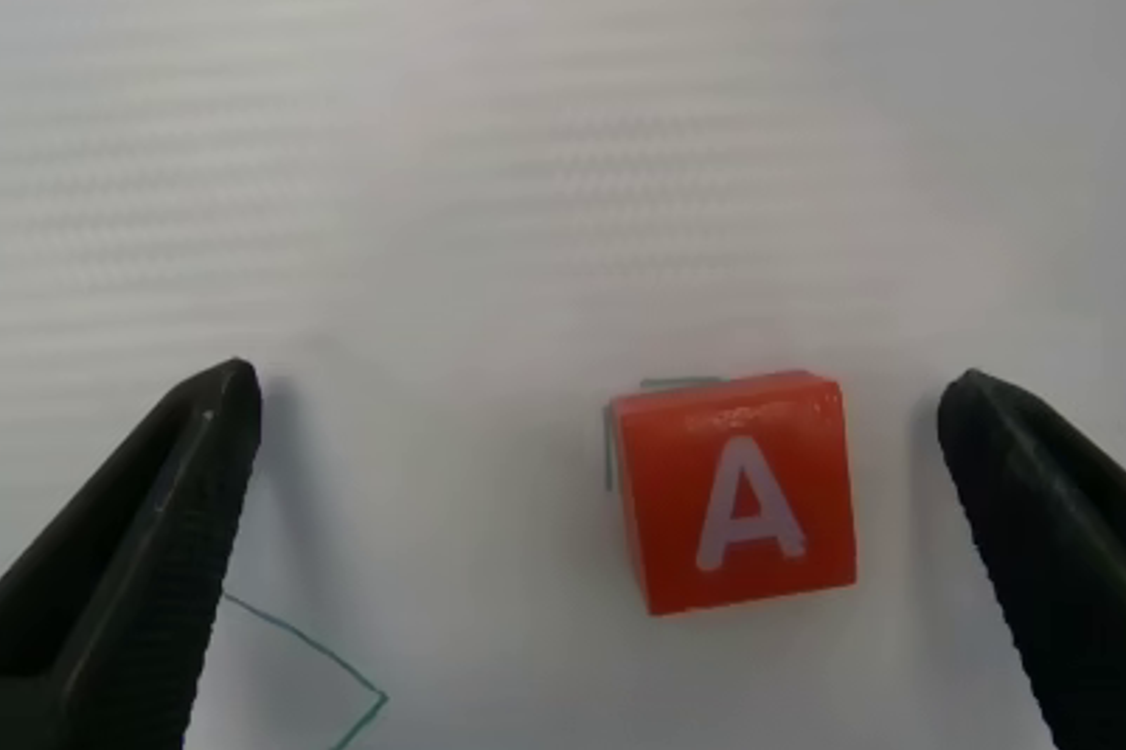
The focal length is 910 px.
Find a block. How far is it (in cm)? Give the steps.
Position in the image: (737, 470)
Endpoints: (625, 508), (847, 475)
Apparent size = √((847 - 625)² + (508 - 475)²) = 224 px
Physical size ≈ 3.0 cm
Distance = focal length × physical size / apparent size = 910 × 3.0 / 224 = 12.2 cm
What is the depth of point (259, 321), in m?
0.132
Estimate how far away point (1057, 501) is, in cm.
9.6
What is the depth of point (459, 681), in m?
0.143
